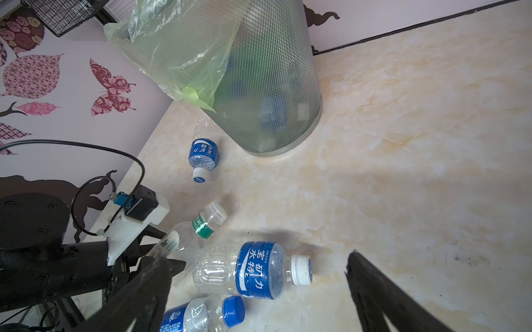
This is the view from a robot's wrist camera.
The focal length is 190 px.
**Question:** Would a sleeve tailored to the white cap at (302, 266) be too loose on the bottle at (252, 270)?
**Answer:** No

**Question:** Lit by the same flash from equal distance, which of the white cap at (302, 266) or the bottle at (252, 270) would block more of the light?
**Answer:** The bottle

